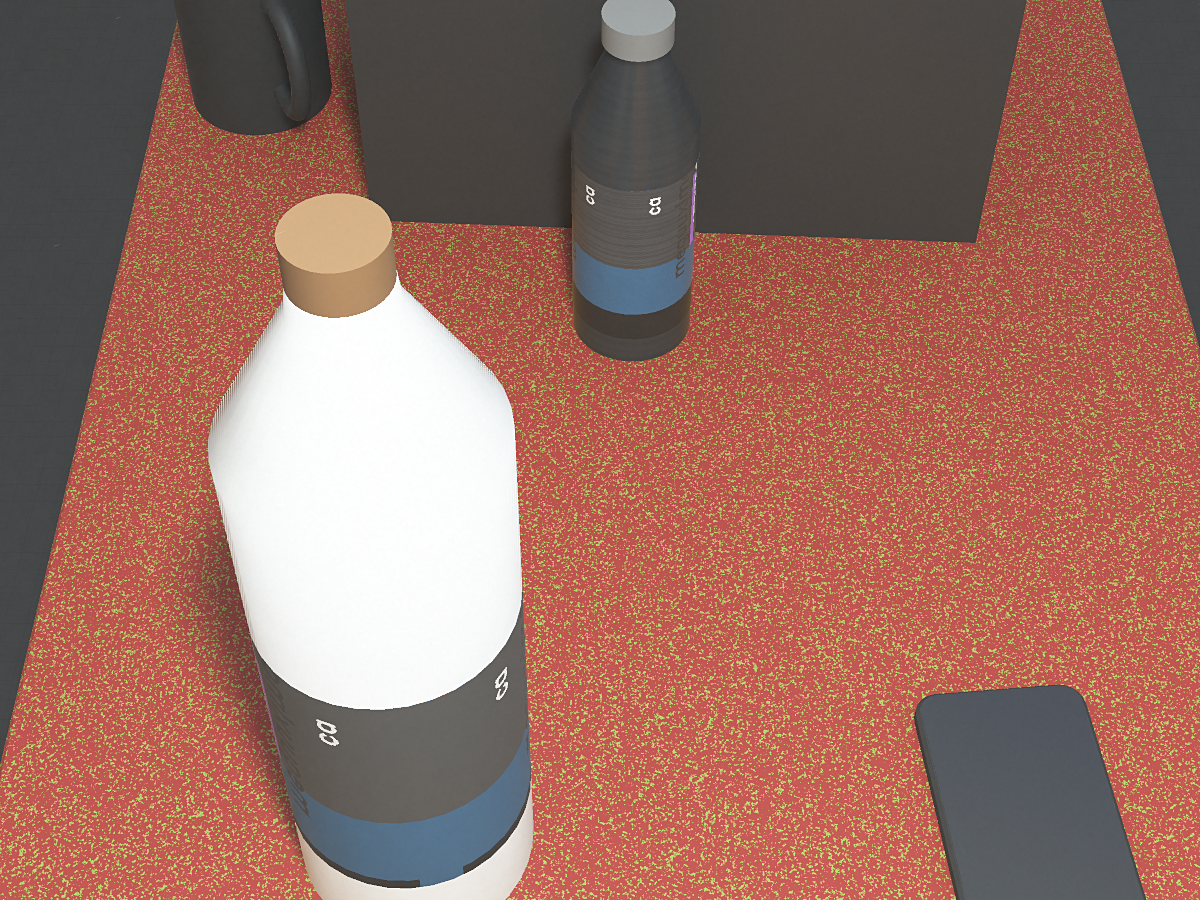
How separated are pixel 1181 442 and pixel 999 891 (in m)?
0.253

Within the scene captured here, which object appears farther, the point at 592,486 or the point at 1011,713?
the point at 592,486

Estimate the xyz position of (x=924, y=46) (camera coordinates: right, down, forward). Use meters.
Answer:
(0.145, -0.181, 0.846)

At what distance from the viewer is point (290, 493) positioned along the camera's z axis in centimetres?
51.3

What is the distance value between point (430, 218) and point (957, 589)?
0.326 meters

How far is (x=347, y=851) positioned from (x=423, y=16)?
15.22 inches

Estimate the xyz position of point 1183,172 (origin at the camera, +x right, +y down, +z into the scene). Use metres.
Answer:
(0.585, -0.278, 1.896)

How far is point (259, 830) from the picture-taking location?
2.369ft

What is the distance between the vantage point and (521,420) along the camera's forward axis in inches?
33.77

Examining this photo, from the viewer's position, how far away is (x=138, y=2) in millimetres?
2073

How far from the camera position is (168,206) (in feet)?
3.116

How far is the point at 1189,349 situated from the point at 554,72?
324mm

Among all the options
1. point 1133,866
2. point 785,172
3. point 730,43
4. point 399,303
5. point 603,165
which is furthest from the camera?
point 785,172

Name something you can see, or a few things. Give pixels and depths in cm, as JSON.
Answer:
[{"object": "mug", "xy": [255, 62], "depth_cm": 95.1}]

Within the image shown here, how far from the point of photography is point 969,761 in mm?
733

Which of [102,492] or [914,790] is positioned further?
[102,492]

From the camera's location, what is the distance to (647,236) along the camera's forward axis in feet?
2.696

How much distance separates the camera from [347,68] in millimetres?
1022
